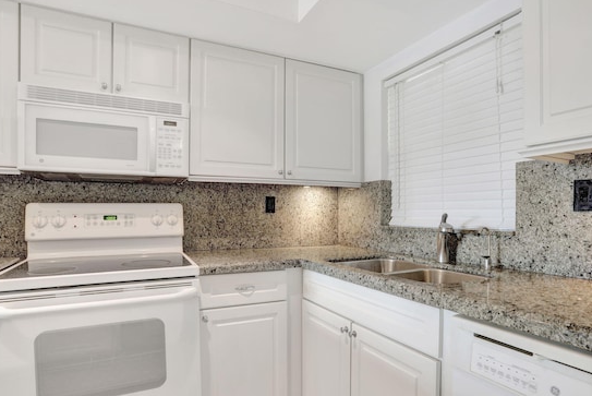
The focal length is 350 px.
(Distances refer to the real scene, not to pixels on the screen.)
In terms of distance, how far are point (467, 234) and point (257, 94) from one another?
138 cm

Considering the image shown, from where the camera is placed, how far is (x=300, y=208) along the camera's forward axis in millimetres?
2506

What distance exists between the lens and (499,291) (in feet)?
3.37

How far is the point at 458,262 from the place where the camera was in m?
1.69

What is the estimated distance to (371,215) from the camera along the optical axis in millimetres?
2296

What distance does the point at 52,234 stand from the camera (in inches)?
69.4

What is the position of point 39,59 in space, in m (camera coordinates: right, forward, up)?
(-1.18, 1.64, 0.64)

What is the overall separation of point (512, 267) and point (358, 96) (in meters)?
1.44

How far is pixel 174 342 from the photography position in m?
1.51

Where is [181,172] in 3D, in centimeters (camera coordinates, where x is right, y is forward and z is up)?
(-60, 182, 13)

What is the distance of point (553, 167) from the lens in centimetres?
133

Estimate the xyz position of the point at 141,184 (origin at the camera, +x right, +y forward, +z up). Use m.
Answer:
(-0.92, 2.08, 0.08)

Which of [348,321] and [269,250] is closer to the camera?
[348,321]

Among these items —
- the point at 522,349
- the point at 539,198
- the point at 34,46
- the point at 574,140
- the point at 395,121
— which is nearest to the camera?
the point at 522,349

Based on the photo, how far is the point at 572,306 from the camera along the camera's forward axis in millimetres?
866

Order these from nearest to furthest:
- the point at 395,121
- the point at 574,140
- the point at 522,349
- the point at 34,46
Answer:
the point at 522,349, the point at 574,140, the point at 34,46, the point at 395,121

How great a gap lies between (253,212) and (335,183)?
23.0 inches

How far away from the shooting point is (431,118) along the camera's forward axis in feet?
6.37

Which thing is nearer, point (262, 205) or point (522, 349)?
point (522, 349)

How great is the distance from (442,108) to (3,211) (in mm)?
2372

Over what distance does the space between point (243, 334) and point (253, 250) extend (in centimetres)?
66

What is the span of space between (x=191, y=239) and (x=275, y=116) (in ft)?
3.04

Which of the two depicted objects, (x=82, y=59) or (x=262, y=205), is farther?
(x=262, y=205)
